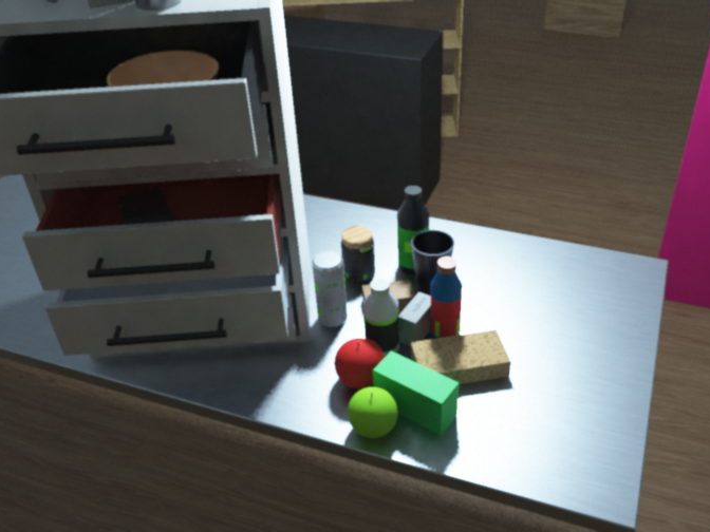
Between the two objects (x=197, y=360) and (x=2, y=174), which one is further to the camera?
(x=197, y=360)

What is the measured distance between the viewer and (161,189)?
1.249m

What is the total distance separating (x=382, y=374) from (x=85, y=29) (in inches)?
24.67

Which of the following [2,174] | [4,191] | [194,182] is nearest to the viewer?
[2,174]

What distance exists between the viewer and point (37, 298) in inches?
56.82

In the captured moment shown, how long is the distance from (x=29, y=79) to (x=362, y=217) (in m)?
0.737

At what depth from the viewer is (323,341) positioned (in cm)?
131.0

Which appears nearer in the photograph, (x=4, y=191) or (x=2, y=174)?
(x=2, y=174)

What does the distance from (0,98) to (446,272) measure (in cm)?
67.9

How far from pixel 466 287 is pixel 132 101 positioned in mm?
761

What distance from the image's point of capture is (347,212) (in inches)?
63.71

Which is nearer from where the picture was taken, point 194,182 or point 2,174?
point 2,174

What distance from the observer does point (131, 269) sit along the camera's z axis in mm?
1013

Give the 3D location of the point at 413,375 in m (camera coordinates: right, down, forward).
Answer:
(0.088, 0.165, 1.140)

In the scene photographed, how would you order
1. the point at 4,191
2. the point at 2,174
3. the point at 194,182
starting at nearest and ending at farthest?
the point at 2,174 → the point at 194,182 → the point at 4,191

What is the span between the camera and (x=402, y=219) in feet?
4.512

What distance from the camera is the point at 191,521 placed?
184.4cm

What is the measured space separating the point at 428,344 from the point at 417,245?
8.32 inches

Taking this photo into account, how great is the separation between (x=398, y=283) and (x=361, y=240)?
0.339 ft

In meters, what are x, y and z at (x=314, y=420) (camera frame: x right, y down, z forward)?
(-0.063, 0.239, 1.173)

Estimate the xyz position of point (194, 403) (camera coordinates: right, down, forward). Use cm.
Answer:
(-25.5, 22.0, 121.5)

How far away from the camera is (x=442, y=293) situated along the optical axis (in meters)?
1.222

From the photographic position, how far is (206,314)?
1.093m
